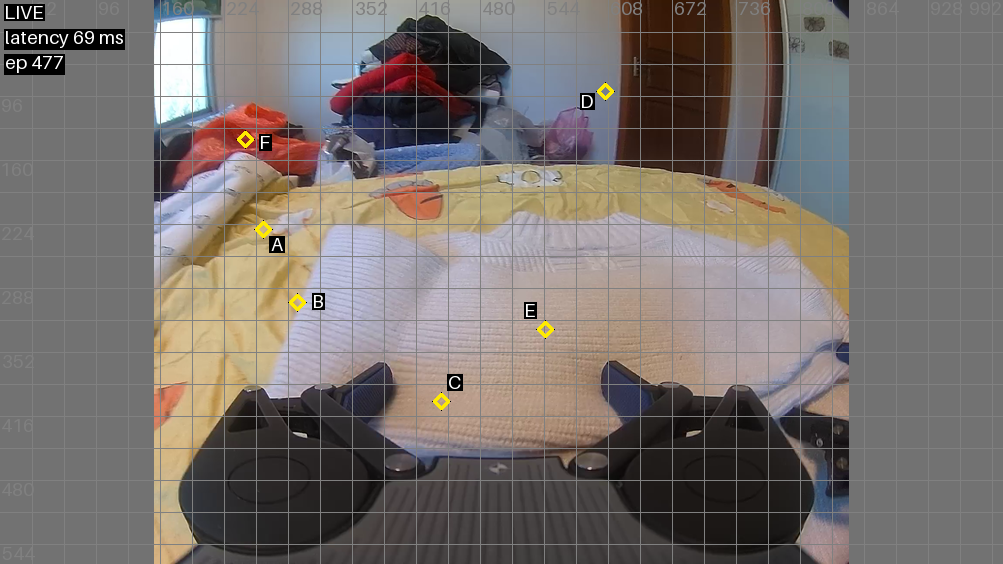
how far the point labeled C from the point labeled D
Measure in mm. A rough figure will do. 2266
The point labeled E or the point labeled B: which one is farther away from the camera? point labeled B
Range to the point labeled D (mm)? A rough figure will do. 1784
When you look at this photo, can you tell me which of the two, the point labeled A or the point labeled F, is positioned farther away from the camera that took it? point labeled F
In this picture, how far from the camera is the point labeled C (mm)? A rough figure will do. 129
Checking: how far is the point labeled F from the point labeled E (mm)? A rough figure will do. 812
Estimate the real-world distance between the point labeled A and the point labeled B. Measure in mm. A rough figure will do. 190
